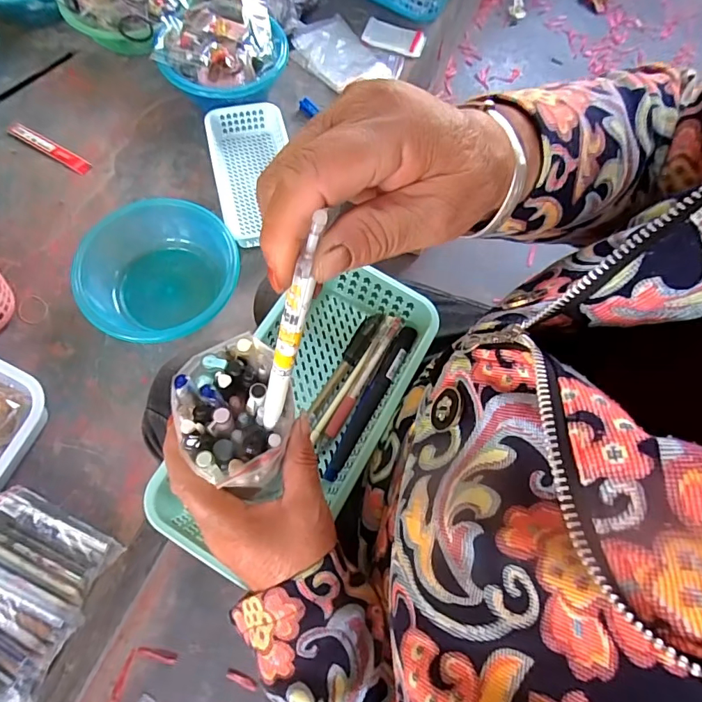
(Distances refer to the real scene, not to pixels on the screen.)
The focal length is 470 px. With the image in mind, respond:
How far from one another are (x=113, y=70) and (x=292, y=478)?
96.5 cm

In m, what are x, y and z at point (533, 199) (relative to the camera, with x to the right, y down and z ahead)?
(0.089, -0.074, 0.232)

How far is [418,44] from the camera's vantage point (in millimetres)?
961

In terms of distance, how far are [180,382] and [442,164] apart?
6.95 inches

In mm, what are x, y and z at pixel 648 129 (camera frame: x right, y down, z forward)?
(169, -127, 275)

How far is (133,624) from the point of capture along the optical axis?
71.7 cm

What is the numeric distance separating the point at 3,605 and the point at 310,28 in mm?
1082

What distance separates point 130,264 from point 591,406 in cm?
73.1

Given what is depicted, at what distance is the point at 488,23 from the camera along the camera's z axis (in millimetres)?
1320

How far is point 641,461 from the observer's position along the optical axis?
0.446ft

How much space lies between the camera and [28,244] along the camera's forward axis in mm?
723

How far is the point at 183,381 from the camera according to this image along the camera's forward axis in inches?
10.10

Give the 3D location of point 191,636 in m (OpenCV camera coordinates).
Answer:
(-0.250, 0.445, 0.718)

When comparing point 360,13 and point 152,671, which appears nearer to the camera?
point 152,671

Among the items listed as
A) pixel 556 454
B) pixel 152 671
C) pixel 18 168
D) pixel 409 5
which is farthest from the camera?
pixel 409 5

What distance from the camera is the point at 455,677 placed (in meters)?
0.181

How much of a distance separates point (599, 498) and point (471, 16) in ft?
5.040

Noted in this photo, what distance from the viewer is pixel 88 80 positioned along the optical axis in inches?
34.47

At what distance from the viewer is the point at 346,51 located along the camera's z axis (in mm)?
942

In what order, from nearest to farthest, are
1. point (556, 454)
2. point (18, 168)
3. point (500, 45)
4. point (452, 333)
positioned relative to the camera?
point (556, 454) < point (452, 333) < point (18, 168) < point (500, 45)

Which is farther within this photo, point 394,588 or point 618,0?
point 618,0

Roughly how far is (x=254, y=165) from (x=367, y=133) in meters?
0.771

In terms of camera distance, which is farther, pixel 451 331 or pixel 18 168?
pixel 18 168
